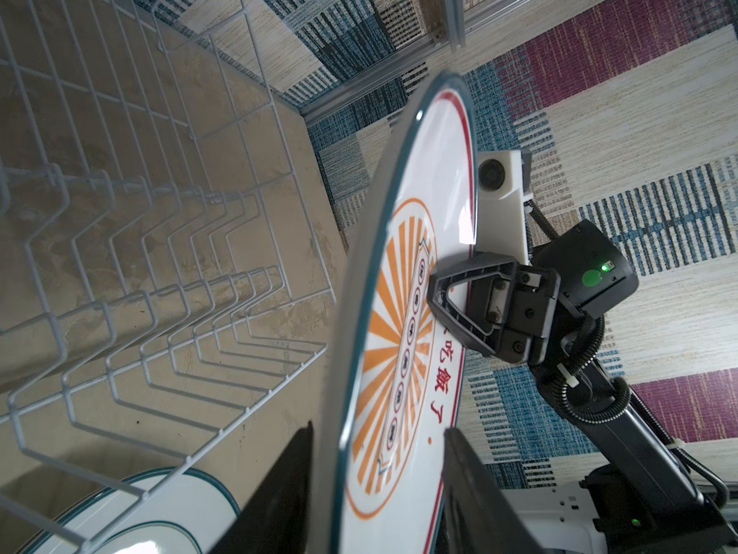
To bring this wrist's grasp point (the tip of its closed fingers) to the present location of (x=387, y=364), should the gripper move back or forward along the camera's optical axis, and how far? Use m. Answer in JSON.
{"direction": "forward", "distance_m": 0.026}

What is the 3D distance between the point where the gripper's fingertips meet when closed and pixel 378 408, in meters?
0.02

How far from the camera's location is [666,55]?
535 millimetres

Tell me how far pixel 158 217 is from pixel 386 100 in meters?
0.57

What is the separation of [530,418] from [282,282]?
2.068 feet

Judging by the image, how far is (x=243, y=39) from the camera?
51.9 centimetres

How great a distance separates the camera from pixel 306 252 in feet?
1.94

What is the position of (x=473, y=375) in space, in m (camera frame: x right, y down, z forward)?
(0.251, 0.220, 0.741)

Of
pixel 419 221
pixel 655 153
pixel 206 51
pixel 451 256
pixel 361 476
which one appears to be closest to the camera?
pixel 361 476

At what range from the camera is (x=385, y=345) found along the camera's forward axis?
0.383ft

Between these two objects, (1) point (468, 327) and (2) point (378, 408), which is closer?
(2) point (378, 408)

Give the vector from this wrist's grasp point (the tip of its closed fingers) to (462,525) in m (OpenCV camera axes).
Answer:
(0.020, 0.006, -0.022)

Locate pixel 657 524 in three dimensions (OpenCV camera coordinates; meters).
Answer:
(0.328, 0.261, 0.347)

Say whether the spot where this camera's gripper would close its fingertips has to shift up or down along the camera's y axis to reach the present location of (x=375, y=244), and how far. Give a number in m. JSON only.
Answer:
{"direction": "up", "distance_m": 0.055}

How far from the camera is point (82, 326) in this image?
0.833 feet

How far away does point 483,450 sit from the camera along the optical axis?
764mm

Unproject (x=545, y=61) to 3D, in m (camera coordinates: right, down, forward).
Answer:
(0.359, -0.408, 0.601)

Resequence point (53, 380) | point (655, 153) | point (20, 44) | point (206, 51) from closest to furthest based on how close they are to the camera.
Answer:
point (53, 380) → point (20, 44) → point (206, 51) → point (655, 153)

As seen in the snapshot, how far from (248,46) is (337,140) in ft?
0.93

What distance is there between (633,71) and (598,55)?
0.228 feet

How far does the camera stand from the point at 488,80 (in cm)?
64.1

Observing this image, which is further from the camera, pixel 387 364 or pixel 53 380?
pixel 53 380

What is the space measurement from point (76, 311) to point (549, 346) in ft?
1.31

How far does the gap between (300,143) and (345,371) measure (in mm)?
700

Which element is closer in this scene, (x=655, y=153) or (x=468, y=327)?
(x=468, y=327)

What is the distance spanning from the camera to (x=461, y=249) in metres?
0.21

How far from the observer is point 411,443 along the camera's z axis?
159 mm
